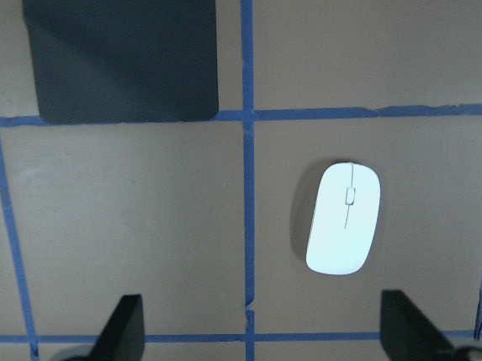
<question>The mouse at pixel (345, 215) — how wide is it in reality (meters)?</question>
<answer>Around 0.056 m.</answer>
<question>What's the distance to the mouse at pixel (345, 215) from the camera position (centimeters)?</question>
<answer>Around 35.2 cm.</answer>
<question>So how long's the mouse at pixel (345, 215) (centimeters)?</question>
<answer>Around 11.0 cm.</answer>
